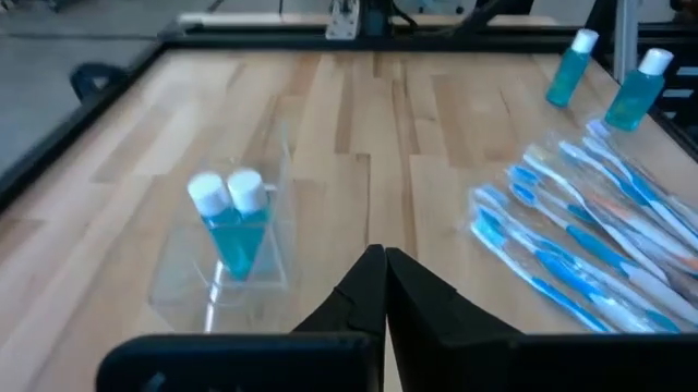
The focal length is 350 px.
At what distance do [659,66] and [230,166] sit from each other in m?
0.48

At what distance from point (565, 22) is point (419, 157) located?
0.49m

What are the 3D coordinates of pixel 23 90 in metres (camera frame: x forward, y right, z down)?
(2.233, -2.100, -0.691)

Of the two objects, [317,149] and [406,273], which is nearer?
[406,273]

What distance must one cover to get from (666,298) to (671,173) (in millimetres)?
184

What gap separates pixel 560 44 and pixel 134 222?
0.67m

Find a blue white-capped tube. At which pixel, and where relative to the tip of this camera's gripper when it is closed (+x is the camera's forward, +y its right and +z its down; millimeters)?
(231, 222), offset (132, -93, -3)

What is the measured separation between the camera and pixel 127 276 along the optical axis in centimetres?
29.6

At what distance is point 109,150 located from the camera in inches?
16.45

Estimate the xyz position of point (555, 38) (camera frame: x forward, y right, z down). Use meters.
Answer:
(0.593, 0.346, -0.273)

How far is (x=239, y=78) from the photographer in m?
0.54

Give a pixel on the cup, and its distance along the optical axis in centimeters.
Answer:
[224, 256], 26.7 centimeters

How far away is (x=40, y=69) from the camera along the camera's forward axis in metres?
2.44

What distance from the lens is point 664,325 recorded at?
0.25 m

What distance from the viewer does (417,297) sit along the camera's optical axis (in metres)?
0.07

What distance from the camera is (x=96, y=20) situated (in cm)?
310.2

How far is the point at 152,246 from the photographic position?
318 millimetres

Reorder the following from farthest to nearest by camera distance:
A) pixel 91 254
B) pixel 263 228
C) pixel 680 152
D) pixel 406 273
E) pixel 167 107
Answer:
1. pixel 167 107
2. pixel 680 152
3. pixel 91 254
4. pixel 263 228
5. pixel 406 273

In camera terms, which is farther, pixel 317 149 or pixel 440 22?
pixel 440 22
